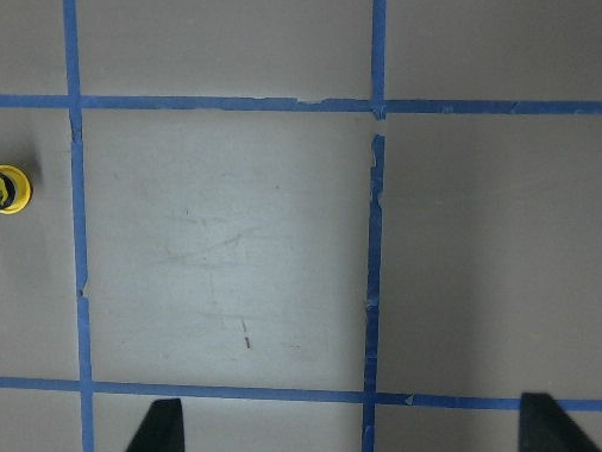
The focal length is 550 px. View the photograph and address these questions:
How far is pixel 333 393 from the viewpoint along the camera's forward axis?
0.465 metres

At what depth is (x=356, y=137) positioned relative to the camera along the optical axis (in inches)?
16.78

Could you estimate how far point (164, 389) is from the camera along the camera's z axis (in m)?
0.473

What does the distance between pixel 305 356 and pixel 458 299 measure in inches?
5.26

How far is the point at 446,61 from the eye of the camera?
0.412 meters

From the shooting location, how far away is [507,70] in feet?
1.350

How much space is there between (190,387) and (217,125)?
0.723 ft

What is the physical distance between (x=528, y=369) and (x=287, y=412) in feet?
0.663

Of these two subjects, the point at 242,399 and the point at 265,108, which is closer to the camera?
the point at 265,108

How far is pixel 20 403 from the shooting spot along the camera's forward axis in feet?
1.581

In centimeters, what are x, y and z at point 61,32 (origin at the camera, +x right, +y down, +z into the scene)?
(-18.6, -15.0, 42.4)

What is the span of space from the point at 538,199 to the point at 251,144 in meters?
0.227

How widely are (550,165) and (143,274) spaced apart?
1.096ft

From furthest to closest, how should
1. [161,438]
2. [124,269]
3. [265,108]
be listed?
[124,269] > [265,108] > [161,438]

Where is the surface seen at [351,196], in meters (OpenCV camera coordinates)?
(0.040, -0.023, 0.435)

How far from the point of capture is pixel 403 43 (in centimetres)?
41.2

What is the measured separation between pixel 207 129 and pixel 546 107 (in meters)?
0.260

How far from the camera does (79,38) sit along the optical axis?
42.4 cm

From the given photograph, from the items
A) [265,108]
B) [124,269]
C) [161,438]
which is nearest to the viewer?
[161,438]

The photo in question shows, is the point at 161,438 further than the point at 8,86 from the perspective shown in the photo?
No

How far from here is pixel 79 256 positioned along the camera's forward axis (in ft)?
1.495

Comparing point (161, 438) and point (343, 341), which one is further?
point (343, 341)

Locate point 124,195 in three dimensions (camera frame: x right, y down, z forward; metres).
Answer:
(-0.142, -0.024, 0.444)
